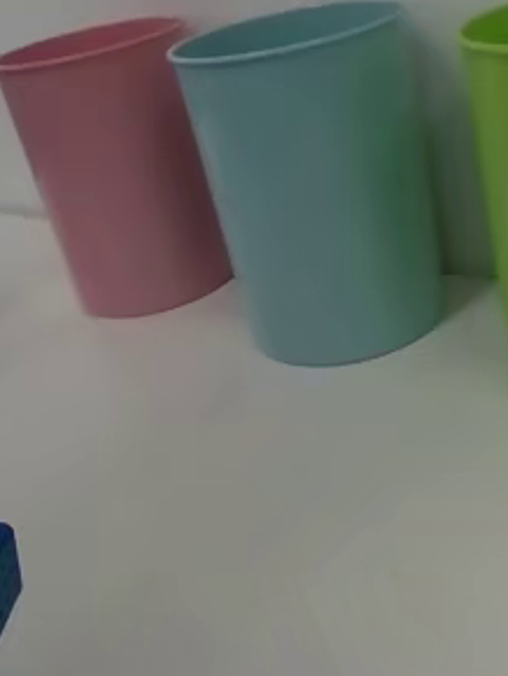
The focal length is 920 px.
Question: Checking: how far is the point at [327, 1] from my camera right now (centimeters)? Leave out the unit.
Answer: 64.0

Question: Camera-to-point at [329, 136] range (centimeters)? Leave out the unit.
Answer: 53.6

Question: For this image, determine the depth of the point at [280, 341]. In centimeters, please. Leave out the unit.
Answer: 63.8

Question: Do you think the point at [175, 255] or the point at [378, 264] is closer to the camera?
Answer: point at [378, 264]

